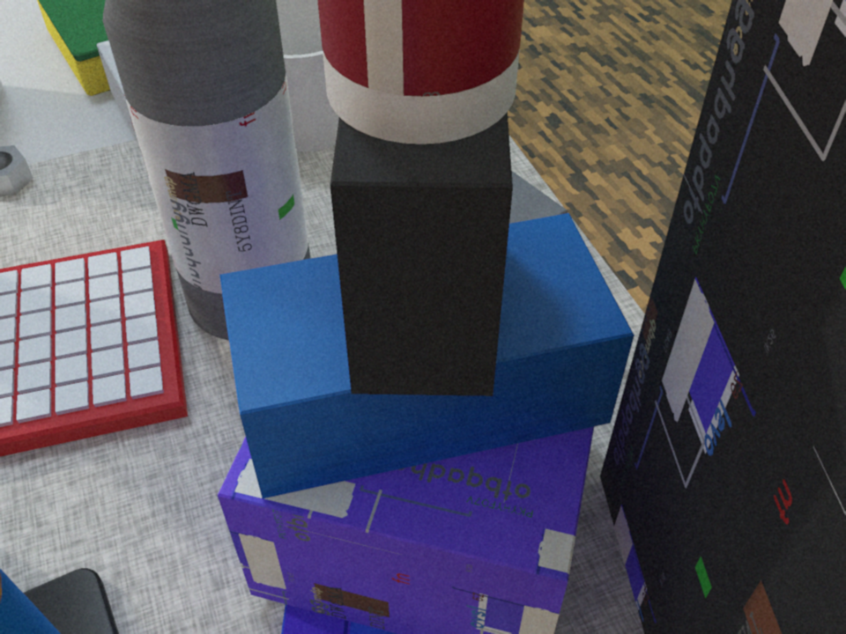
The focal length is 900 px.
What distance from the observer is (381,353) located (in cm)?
28.0

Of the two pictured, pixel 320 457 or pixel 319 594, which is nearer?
pixel 320 457

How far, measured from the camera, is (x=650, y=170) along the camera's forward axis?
2.059 m

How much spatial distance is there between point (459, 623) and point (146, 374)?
0.715 ft

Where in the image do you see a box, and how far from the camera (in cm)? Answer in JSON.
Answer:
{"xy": [422, 259], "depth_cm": 24.8}

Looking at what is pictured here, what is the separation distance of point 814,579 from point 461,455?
140 mm

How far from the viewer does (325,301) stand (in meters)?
0.324

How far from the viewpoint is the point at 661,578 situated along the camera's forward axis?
1.211 feet

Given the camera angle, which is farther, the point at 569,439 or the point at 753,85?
the point at 569,439

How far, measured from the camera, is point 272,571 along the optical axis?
37.4 cm

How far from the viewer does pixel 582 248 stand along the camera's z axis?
13.48 inches

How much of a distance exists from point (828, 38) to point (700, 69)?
228.4 centimetres

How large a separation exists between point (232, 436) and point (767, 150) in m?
0.317

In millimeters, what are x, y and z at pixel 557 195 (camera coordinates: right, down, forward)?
(300, -272, 2003)

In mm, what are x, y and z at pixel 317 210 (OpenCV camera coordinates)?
(-69, -70, 588)

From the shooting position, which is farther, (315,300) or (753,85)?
(315,300)

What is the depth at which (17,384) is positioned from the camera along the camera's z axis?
0.476 metres

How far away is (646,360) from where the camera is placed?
1.194ft
